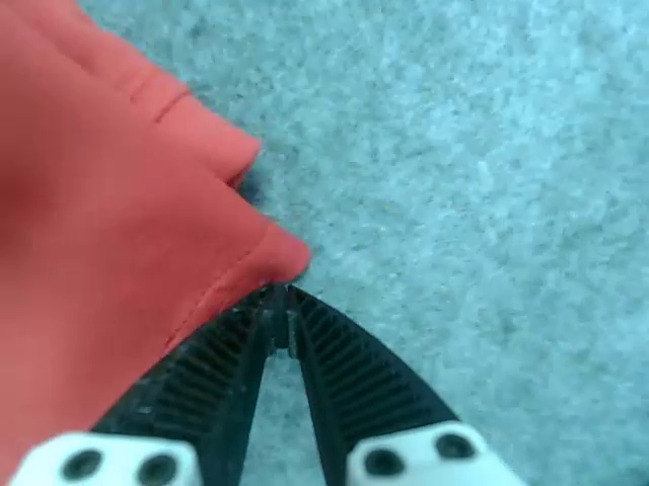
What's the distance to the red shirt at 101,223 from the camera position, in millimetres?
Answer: 113
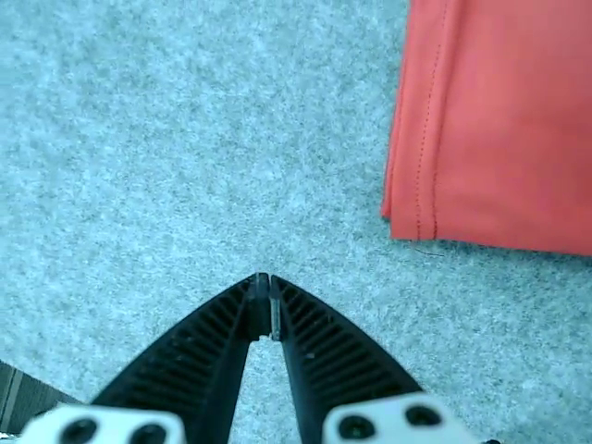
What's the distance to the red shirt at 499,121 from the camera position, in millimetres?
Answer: 170
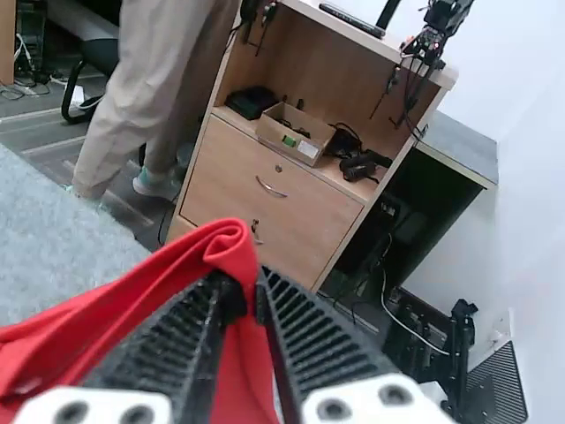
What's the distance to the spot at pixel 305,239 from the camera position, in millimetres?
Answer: 1071
